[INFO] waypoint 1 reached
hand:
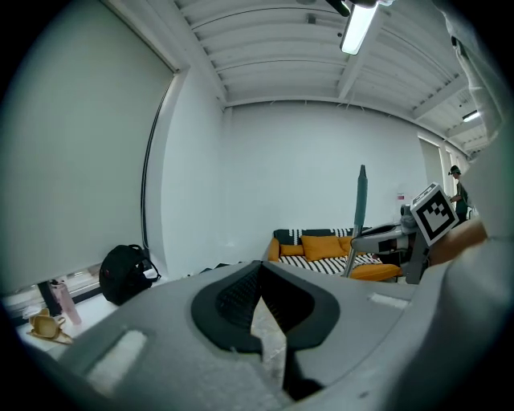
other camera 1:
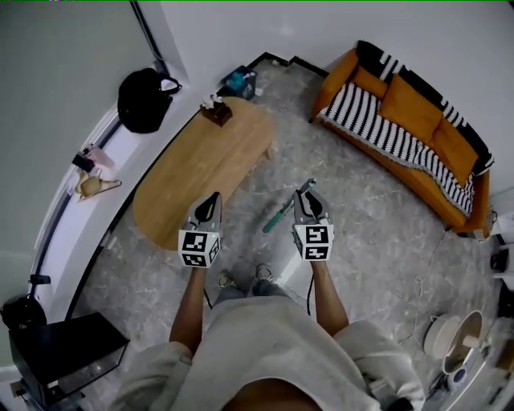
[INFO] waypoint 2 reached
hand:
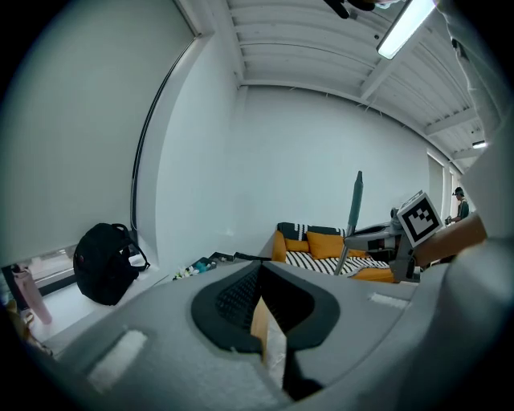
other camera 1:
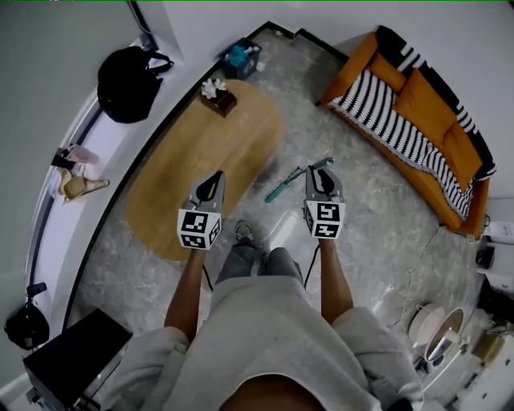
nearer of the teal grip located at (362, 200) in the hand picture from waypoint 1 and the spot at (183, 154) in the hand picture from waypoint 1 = teal grip located at (362, 200) in the hand picture from waypoint 1
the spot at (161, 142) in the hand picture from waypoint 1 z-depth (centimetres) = 81
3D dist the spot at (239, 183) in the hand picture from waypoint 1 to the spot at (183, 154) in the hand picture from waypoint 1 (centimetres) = 89
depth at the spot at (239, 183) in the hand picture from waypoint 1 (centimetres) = 178
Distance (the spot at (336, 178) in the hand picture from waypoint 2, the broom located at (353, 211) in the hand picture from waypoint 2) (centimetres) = 159
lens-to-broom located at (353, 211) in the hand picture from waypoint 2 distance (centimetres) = 22
